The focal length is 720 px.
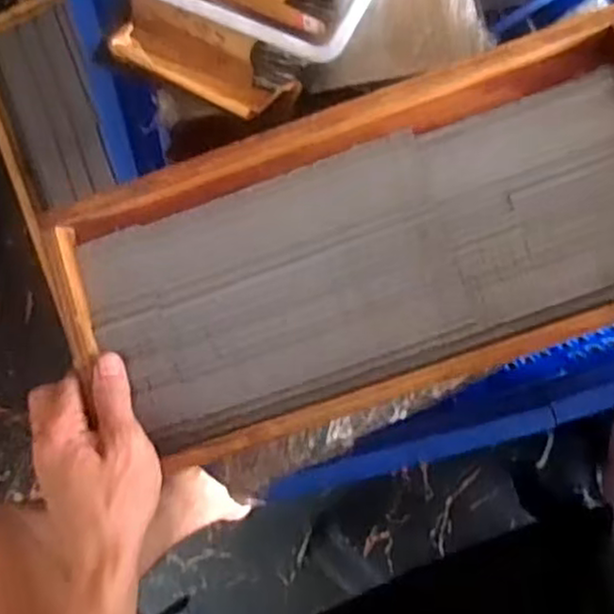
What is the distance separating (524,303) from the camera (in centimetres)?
46.7

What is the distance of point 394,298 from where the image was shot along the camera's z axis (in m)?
0.479

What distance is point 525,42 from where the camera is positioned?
0.458 meters

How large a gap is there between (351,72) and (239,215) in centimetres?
15.6

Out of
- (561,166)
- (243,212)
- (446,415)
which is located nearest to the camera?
(561,166)

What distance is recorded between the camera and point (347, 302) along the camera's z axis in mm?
485

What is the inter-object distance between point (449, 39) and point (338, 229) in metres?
0.193

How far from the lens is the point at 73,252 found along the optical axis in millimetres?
531

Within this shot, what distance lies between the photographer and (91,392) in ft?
1.686

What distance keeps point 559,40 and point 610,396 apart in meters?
0.288

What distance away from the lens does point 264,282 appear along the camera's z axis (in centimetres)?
49.9

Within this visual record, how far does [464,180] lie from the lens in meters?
0.476

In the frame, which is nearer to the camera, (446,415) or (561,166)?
(561,166)

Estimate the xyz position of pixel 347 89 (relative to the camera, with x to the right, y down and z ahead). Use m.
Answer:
(0.033, -0.178, 0.562)

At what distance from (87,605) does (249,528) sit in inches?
24.17

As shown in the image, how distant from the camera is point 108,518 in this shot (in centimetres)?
46.9

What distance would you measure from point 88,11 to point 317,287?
1.157 feet

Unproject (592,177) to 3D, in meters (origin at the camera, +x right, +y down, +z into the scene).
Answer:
(0.190, -0.087, 0.455)

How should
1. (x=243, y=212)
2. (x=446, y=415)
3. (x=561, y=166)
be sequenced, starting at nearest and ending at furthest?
1. (x=561, y=166)
2. (x=243, y=212)
3. (x=446, y=415)

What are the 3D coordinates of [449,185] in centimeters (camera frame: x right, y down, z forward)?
(9.8, -8.4, 47.6)

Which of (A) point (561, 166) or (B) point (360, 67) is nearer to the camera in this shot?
(A) point (561, 166)

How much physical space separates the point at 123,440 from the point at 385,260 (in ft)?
0.660
